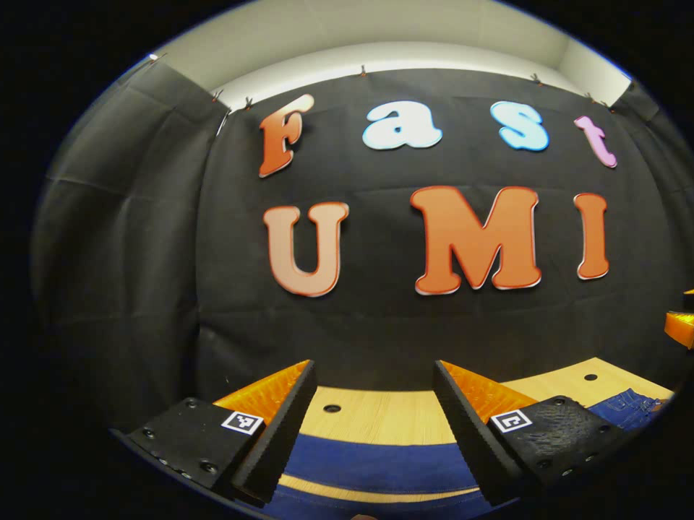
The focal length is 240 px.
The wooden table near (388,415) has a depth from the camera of 53.7 centimeters.
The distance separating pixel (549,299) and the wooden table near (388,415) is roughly 65.3 centimeters.
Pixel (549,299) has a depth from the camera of 51.3 centimeters.
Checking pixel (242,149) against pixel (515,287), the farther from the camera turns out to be pixel (242,149).
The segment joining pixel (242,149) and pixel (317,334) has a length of 87.1 centimeters.
